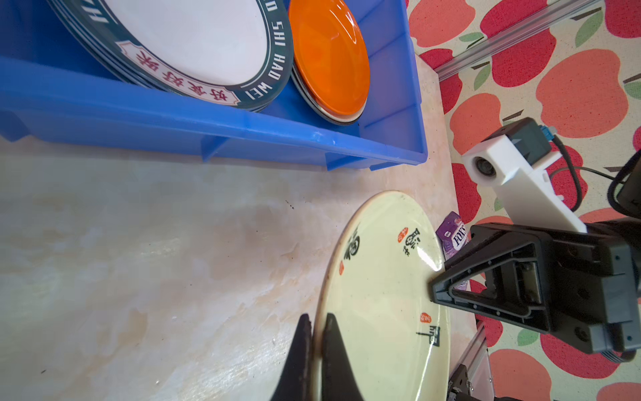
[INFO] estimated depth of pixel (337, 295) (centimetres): 10.7
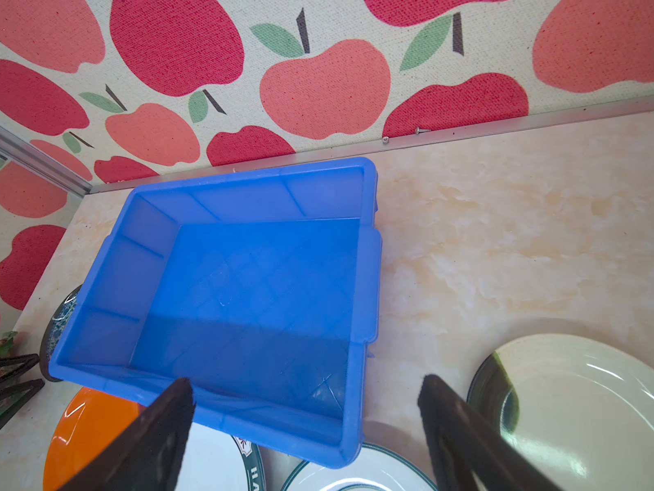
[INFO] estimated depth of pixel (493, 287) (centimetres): 29.0
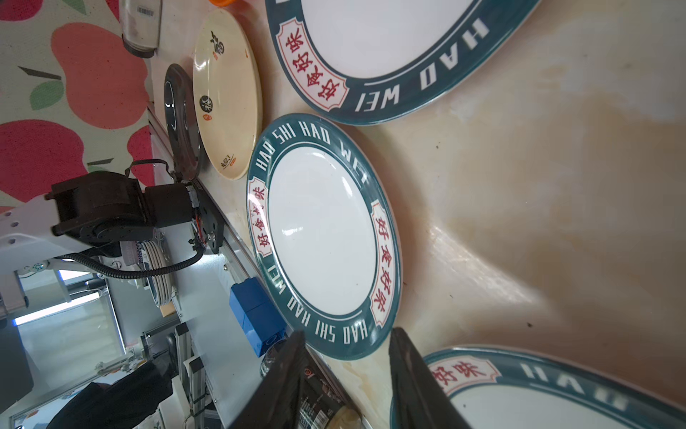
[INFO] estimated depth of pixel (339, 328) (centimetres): 19.0
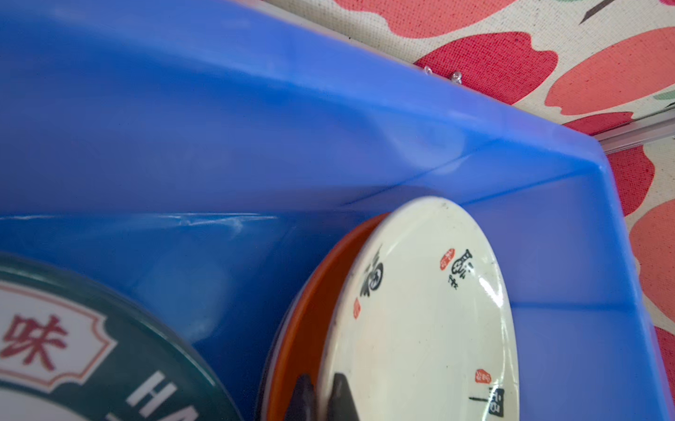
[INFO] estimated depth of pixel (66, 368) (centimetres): 7.5
